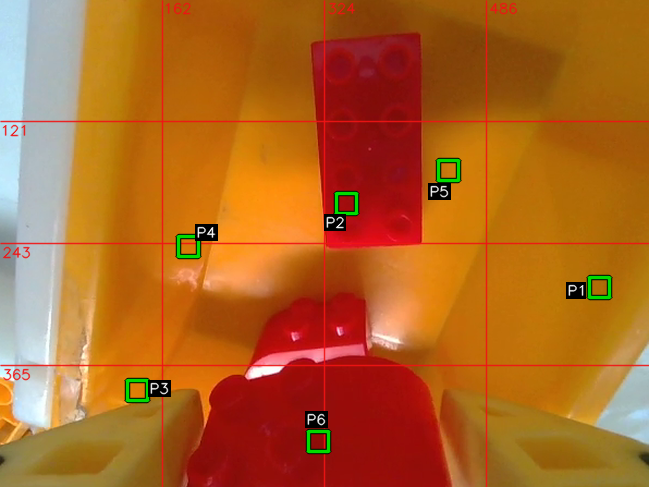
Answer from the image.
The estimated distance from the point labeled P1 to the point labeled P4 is 11.7 cm.
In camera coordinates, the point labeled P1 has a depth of 9.3 cm.
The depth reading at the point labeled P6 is 7.6 cm.
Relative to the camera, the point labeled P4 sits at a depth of 14.3 cm.
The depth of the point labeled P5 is 15.2 cm.
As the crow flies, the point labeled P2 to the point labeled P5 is 4.3 cm.
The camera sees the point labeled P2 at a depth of 13.4 cm.
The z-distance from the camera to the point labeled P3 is 13.2 cm.
